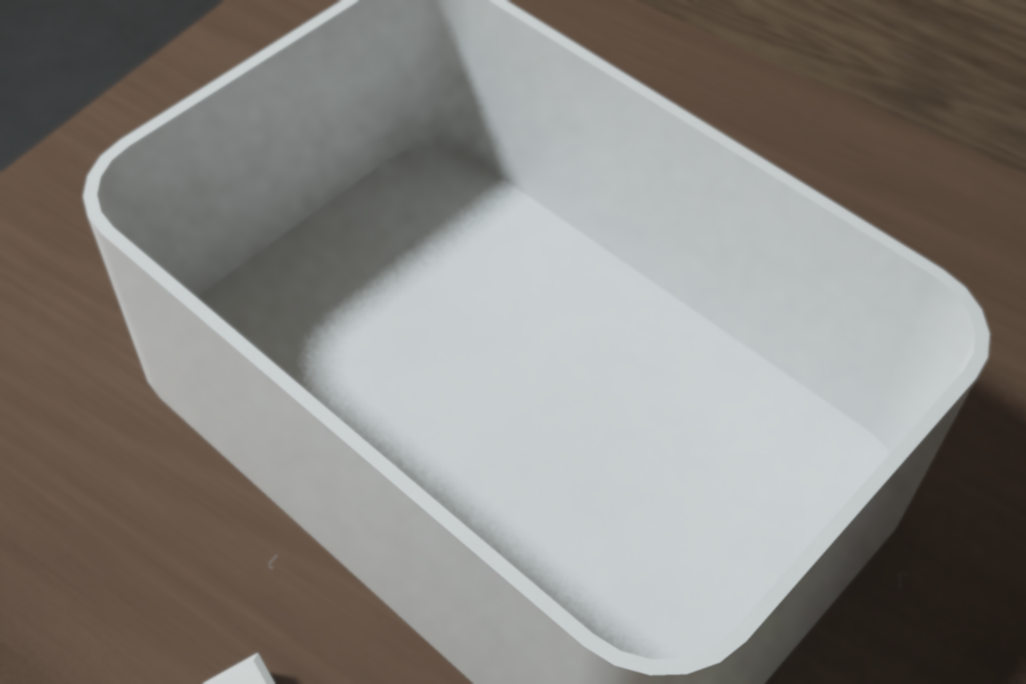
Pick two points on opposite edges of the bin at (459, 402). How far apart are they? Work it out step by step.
Actual size ≈ 15.5 cm
Edges: (354, 574), (652, 91)
Size in the image = √((652 - 354)² + (574 - 91)²) = 568 px
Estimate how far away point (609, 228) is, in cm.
41.1
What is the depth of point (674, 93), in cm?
46.9
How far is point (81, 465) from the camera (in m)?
0.371
